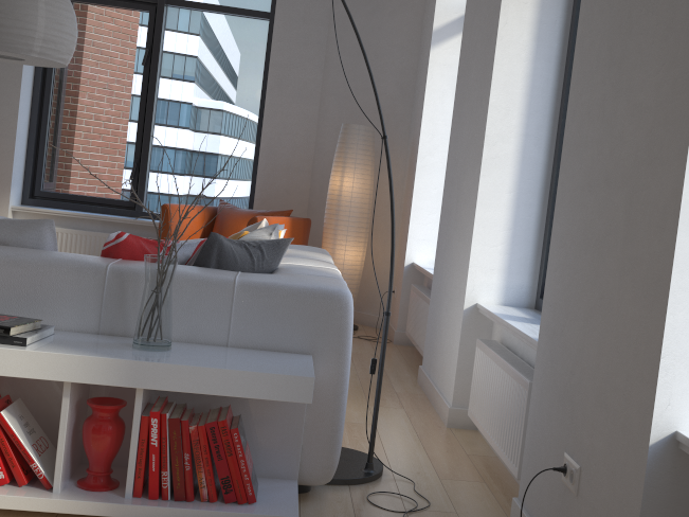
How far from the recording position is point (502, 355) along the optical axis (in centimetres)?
382

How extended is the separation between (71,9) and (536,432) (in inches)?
110

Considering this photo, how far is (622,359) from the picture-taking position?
232 cm

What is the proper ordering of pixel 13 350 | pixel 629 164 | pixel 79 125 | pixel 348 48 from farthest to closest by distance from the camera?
pixel 79 125 → pixel 348 48 → pixel 13 350 → pixel 629 164

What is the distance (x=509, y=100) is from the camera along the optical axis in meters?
4.33

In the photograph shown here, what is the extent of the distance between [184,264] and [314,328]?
2.21 feet

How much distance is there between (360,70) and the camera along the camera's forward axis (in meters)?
7.61

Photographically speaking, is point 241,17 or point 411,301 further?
point 241,17

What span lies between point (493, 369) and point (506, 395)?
25 cm

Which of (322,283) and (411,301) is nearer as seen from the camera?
(322,283)

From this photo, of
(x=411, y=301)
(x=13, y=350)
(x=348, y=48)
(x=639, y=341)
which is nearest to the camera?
(x=639, y=341)

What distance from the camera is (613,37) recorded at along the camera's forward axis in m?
2.65

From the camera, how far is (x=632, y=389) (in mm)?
2238

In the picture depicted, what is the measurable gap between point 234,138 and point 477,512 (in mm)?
5627

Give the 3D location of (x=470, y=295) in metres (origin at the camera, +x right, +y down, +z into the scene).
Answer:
(0.59, 0.17, 4.39)

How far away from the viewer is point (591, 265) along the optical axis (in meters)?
2.64

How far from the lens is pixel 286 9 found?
308 inches

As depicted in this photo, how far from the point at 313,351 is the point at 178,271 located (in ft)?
1.70

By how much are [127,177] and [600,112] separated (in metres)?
6.21

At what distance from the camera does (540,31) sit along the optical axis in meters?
4.31

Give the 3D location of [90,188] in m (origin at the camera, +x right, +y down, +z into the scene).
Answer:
(-2.20, -0.61, 8.30)

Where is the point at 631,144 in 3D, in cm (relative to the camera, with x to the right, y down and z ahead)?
(75, -30, 242)

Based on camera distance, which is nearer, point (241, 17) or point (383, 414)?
point (383, 414)
